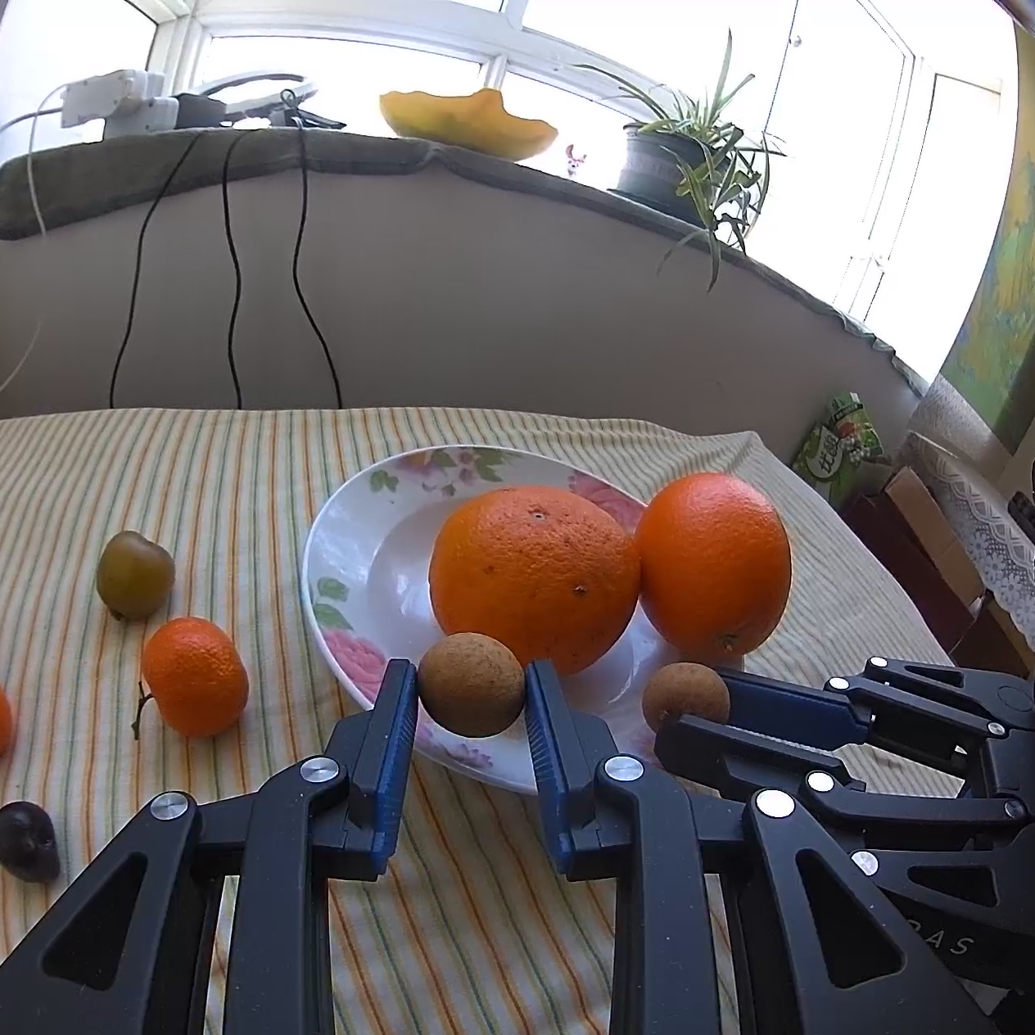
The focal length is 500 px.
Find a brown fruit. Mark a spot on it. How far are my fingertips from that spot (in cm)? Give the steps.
Where the fingertips would meet: pixel (469, 673), depth ≈ 13.1 cm
Brown fruit: pixel (469, 678), depth ≈ 10.8 cm
Forward = object depth - fingertip depth = 10.8 - 13.1 = -2.3 cm
Right of the fingertips ≈ 0.0 cm
Down from the fingertips ≈ -0.5 cm
Straight-line distance = √(forward² + right² + down²) = √((-2.3)² + 0.0² + (-0.5)²) = 2.4 cm
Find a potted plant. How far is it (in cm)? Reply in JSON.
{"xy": [687, 146], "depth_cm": 35.8}
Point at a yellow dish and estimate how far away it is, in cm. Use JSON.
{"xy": [478, 124], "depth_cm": 32.7}
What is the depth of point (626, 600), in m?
0.159
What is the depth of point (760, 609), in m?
0.150
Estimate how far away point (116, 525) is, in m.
0.193
